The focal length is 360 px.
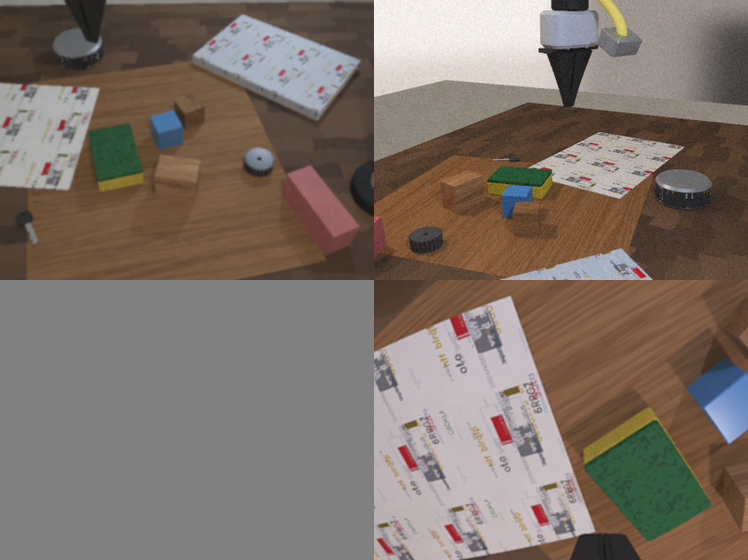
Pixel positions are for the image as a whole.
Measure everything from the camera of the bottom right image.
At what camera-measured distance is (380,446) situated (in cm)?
27.4

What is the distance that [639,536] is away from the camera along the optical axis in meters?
0.312

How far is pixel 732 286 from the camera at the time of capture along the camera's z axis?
0.712ft

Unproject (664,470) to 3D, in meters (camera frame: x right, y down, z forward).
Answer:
(0.074, 0.036, 0.248)

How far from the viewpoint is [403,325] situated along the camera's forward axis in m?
0.232

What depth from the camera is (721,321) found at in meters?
0.228

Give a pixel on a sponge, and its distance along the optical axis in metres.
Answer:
(645,476), 0.250 metres

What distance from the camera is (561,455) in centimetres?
27.5

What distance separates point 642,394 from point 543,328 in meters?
0.084

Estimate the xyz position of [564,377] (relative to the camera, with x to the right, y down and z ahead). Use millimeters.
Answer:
(2, -30, 249)

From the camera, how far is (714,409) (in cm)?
21.7

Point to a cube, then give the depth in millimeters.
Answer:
(728,399), 214 millimeters

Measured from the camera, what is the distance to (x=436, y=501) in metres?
0.296
